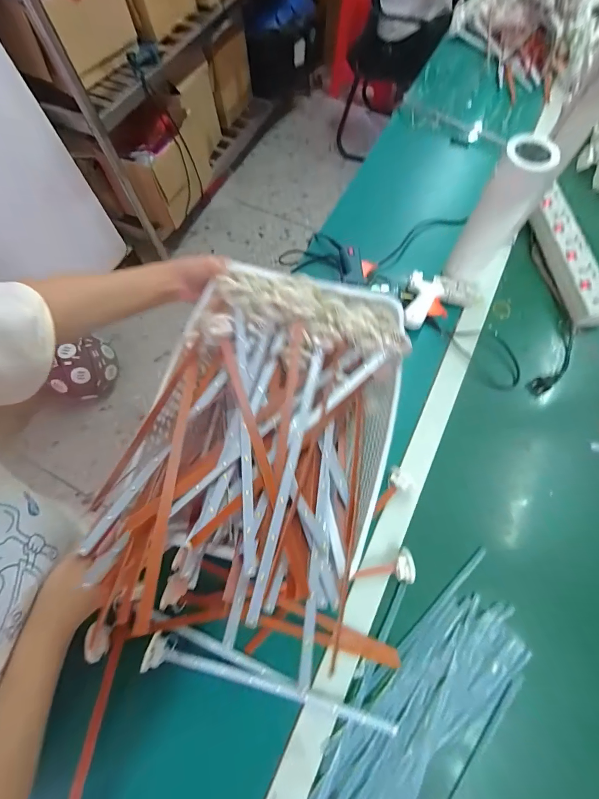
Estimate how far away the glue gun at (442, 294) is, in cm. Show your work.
Opposite edges: (410, 300), (477, 300)
Real span: about 11.4 cm
Span in pixels = 477 - 410 = 67 px
Focal length: about 340 px
Distance from the camera = focal length * real span / span in pixels = 340 * 11.4 / 67 = 57.9 cm
